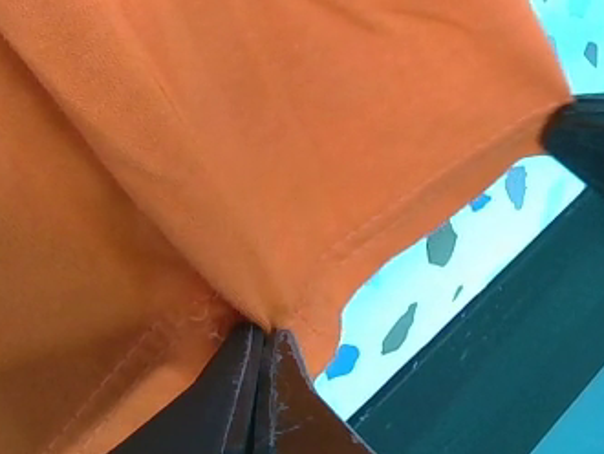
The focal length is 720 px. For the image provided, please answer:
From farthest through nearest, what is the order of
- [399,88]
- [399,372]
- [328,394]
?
1. [399,372]
2. [328,394]
3. [399,88]

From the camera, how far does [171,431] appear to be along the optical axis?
0.09m

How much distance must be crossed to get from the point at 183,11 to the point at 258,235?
0.154 feet

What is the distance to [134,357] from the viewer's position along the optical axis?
0.483 ft

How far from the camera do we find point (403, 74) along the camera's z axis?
0.17 m

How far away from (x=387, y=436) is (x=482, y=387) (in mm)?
54

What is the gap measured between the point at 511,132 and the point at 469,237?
6.9 cm

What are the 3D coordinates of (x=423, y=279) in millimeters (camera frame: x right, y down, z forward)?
(39, 17, 227)

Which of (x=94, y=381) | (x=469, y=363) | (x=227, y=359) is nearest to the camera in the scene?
(x=227, y=359)

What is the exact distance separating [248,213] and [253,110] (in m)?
0.02

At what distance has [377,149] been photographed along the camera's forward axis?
0.565ft

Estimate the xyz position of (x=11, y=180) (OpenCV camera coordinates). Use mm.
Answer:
(-48, -8, 119)

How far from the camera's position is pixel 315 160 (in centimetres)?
16.3

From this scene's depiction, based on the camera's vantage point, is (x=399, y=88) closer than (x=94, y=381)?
No

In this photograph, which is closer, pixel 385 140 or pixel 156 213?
pixel 156 213

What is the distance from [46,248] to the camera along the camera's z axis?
0.13 metres

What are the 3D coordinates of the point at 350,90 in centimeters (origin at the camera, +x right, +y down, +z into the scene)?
(1.1, -3.1, 16.2)

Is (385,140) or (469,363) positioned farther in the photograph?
(469,363)

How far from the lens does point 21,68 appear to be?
114 mm

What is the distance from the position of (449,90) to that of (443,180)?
0.02 metres

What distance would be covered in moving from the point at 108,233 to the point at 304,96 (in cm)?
5.2

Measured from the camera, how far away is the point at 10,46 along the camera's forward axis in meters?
0.11

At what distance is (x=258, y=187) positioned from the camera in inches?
6.05
